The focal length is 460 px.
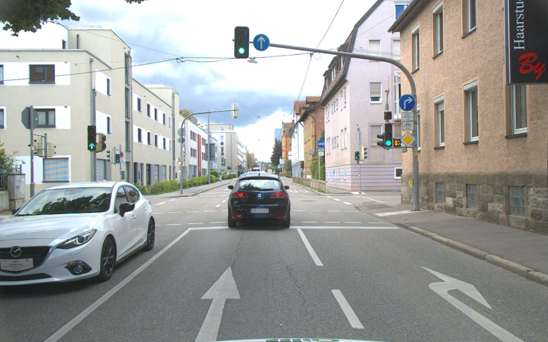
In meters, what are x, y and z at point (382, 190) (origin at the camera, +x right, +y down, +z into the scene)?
(7.18, 1.49, 31.88)

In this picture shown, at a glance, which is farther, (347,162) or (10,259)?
(347,162)

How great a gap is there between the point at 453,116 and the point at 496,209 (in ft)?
12.1

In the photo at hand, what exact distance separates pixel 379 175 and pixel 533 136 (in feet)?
71.3

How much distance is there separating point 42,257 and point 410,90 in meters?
15.8

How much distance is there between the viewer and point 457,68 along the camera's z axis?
14042mm

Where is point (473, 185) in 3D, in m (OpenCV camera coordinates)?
(5.61, 0.47, 13.22)

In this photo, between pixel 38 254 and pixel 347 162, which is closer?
pixel 38 254

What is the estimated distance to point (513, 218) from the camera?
36.2 ft

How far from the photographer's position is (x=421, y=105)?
17.0 metres

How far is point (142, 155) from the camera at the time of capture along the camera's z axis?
150 ft

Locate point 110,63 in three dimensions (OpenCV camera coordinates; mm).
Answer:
(-13390, -8003, 36771)

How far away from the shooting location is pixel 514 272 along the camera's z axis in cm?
717

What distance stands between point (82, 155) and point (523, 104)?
27.8 metres

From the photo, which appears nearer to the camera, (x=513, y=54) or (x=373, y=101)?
(x=513, y=54)

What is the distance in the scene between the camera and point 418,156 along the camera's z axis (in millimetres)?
17740

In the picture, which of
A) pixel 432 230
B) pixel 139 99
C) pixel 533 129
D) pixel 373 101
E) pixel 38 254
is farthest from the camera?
pixel 139 99

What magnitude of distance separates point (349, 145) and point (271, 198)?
2115 cm

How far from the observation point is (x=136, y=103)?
43.7 m

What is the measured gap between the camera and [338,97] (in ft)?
120

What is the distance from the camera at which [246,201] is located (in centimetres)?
1189

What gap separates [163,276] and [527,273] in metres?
5.52

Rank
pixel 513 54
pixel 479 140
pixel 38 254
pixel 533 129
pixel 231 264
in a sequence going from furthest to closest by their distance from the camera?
pixel 479 140, pixel 533 129, pixel 513 54, pixel 231 264, pixel 38 254
